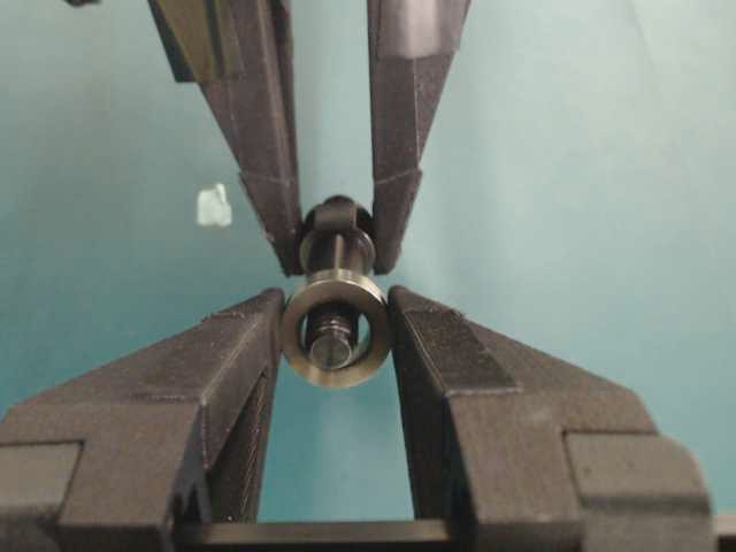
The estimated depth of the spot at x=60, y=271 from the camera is 25.1 centimetres.
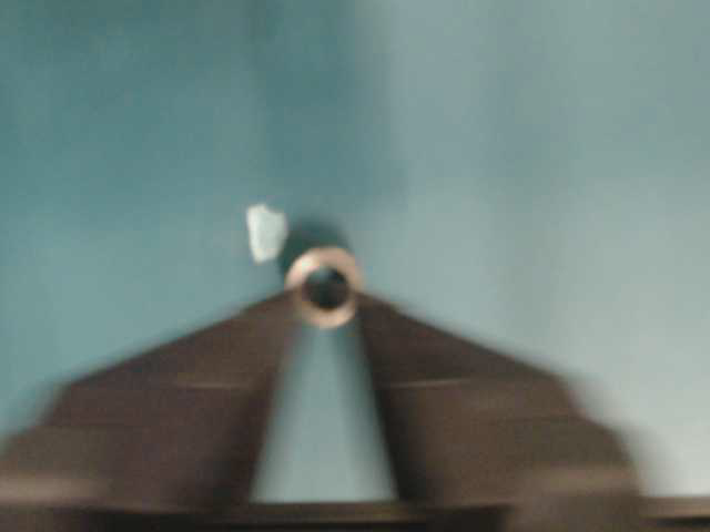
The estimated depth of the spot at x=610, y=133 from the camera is 23.3 centimetres.
